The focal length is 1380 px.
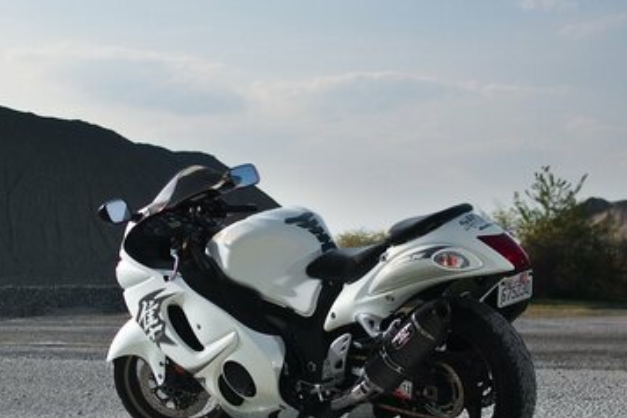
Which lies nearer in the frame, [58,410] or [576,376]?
[58,410]

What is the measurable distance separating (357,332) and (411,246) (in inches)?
23.9

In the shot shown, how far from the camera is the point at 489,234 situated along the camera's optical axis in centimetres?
707

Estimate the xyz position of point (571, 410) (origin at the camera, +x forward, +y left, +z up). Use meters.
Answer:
(10.21, -1.90, -1.48)

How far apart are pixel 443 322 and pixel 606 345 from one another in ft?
48.6

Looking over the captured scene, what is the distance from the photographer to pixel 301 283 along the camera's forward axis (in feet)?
24.9

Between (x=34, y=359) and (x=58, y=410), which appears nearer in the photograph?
(x=58, y=410)

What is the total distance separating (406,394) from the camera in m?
7.19

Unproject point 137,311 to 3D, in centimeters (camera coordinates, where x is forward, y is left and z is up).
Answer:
(822, 105, -61)

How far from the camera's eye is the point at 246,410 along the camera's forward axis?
7661 mm

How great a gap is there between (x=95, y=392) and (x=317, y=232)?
15.8ft

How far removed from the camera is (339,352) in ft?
24.1

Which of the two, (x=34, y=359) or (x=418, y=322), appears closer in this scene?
(x=418, y=322)

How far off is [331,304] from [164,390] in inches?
53.3

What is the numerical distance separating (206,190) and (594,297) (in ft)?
162

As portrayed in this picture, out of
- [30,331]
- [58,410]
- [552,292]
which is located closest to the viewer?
[58,410]

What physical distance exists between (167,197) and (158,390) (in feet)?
3.83

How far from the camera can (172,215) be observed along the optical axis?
8.22 meters

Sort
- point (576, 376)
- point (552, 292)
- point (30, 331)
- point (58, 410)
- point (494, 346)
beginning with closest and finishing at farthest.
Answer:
point (494, 346)
point (58, 410)
point (576, 376)
point (30, 331)
point (552, 292)

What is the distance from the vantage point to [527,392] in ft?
22.8

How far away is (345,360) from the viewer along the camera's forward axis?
736cm

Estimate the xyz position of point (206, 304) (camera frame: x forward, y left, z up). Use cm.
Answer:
(784, 61, -54)

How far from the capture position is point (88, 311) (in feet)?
139
